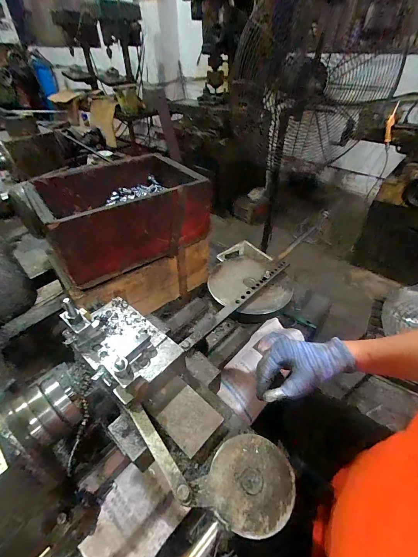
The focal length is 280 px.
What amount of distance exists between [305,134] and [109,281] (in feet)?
5.28

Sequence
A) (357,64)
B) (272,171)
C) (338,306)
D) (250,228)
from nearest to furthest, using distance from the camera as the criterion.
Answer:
(357,64) → (338,306) → (272,171) → (250,228)

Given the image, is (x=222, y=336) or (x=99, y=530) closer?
(x=99, y=530)

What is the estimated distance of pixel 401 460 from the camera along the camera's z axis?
26.8 cm

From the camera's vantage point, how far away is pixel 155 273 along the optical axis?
2.206 feet

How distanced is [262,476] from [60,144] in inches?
52.29

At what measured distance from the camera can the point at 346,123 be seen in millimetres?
1592

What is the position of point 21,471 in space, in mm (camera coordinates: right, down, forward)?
(-179, 183, 263)

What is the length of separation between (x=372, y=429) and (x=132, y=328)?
511 mm

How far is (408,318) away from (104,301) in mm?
838

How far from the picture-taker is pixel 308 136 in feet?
5.73

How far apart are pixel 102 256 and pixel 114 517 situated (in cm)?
44.4

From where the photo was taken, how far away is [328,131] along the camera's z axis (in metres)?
1.66

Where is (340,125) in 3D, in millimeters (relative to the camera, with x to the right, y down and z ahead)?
(774, -901, 1624)

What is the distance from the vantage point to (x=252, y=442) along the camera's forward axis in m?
0.36

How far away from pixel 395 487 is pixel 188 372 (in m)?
0.29

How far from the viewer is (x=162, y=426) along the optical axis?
0.39 meters

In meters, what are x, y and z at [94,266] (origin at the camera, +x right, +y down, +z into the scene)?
(-0.240, -0.025, 0.575)

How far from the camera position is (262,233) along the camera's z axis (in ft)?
8.08

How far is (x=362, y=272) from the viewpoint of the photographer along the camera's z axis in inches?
80.62

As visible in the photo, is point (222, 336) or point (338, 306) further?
point (338, 306)

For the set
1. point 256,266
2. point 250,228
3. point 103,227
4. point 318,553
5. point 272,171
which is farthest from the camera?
point 250,228

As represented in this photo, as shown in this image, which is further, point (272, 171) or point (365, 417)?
point (272, 171)
